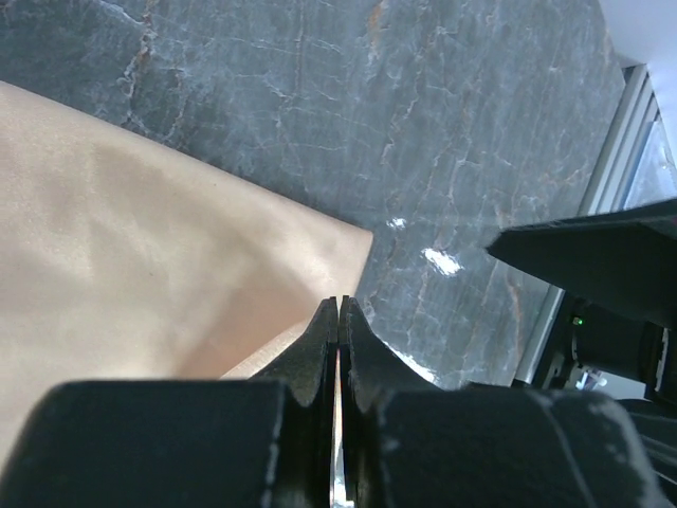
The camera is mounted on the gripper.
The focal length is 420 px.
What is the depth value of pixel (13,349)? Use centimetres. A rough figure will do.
14
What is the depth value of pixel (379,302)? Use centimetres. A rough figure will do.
24
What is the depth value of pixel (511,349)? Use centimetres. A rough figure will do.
34
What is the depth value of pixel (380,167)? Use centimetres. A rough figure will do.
23
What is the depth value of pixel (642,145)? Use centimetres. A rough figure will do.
48
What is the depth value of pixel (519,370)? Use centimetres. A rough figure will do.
36
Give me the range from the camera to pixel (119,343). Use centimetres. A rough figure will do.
16
